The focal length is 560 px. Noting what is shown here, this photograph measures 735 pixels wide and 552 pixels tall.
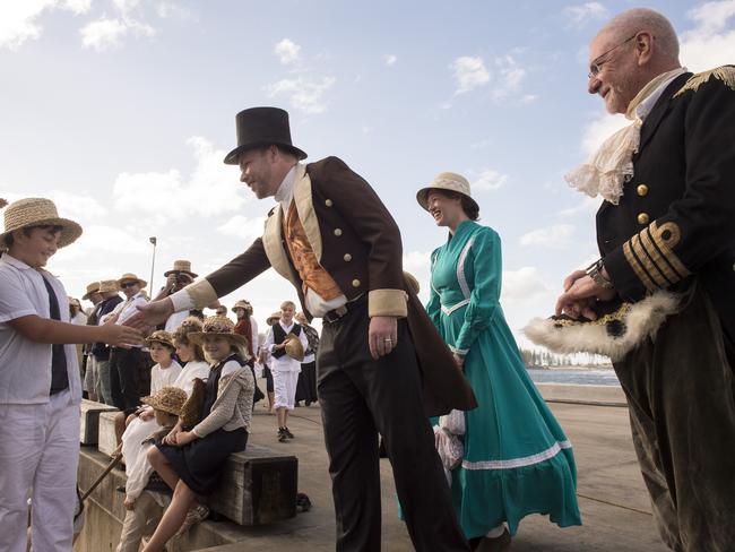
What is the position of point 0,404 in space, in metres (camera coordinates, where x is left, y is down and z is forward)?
(1.98, 0.69, 3.01)

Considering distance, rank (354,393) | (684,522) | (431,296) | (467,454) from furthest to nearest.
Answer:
1. (431,296)
2. (467,454)
3. (354,393)
4. (684,522)

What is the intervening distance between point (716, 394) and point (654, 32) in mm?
1085

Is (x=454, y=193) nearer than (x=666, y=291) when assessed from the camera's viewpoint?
No

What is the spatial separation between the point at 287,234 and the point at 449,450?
1.34m

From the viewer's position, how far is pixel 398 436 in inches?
81.7

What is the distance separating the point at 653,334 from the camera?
1.49m

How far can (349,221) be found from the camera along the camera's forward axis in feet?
7.61

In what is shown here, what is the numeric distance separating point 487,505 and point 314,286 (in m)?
1.35

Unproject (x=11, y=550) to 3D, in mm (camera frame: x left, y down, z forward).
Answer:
(1937, 1493, 3041)

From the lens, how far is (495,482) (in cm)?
267

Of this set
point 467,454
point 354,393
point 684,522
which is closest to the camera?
point 684,522

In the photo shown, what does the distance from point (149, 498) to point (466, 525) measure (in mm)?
2762

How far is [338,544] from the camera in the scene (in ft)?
7.30

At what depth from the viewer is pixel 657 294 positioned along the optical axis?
1.47 m

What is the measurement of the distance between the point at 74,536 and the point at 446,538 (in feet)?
9.42

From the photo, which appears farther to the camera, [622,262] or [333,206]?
[333,206]

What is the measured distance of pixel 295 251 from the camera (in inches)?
97.3

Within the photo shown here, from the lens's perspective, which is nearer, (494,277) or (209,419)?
(494,277)

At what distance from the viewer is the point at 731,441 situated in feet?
4.47

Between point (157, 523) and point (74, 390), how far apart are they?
161 centimetres

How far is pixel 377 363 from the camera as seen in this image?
213 cm

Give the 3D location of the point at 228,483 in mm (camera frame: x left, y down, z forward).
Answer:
(951, 1424, 3832)
